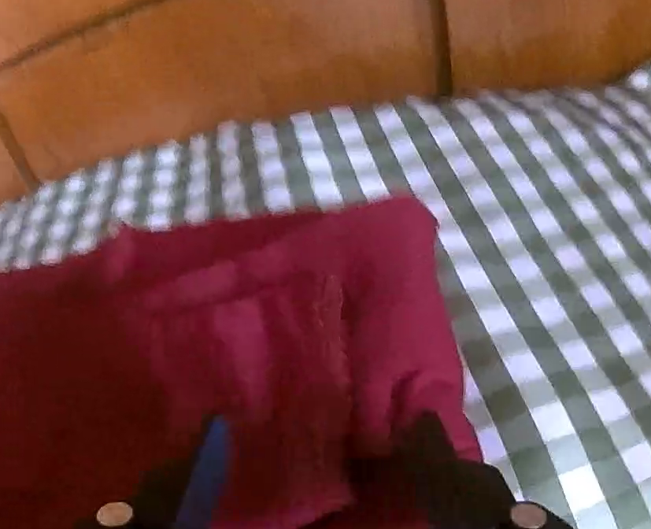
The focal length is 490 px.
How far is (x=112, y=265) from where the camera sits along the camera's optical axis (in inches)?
10.03

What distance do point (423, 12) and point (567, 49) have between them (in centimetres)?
14.8

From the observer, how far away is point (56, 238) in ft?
1.05

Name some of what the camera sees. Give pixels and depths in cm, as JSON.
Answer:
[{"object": "wooden wardrobe panels", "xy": [158, 15], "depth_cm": 33.1}]

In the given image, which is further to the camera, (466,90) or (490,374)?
(466,90)

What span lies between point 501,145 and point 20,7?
387mm

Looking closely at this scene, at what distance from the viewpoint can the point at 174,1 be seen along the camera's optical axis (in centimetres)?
32.6

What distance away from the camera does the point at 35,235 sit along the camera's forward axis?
12.90 inches

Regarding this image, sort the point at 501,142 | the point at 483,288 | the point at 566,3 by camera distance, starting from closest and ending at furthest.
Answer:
the point at 483,288 < the point at 501,142 < the point at 566,3

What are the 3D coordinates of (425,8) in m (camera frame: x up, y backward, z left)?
(0.213, -0.353, -0.083)

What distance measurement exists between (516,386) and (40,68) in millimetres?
418

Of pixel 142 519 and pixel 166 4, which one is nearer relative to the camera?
pixel 142 519

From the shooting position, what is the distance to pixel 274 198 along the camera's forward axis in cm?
28.1

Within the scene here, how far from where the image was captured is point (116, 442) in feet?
0.54

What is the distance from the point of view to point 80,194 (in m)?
0.36

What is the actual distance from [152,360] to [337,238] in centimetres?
9.5

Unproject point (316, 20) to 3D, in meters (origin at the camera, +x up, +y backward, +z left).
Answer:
(0.196, -0.352, 0.007)

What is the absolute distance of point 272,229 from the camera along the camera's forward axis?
234 mm
